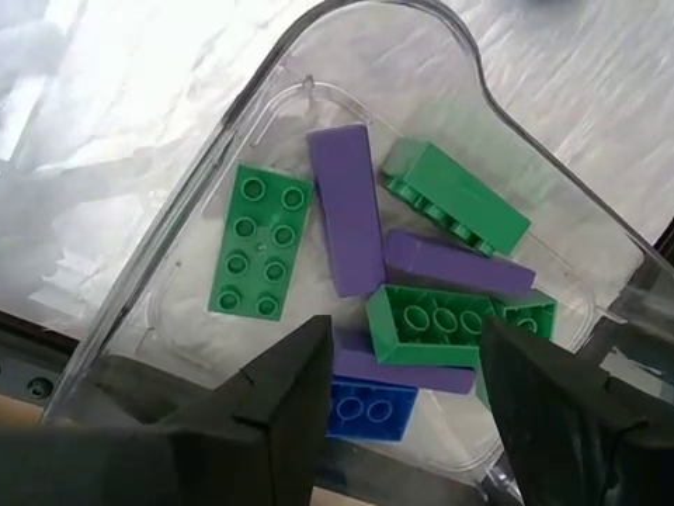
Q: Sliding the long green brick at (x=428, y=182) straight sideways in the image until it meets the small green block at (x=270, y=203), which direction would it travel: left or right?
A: Left.
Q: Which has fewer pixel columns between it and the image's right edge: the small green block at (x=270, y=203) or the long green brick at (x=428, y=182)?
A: The long green brick.
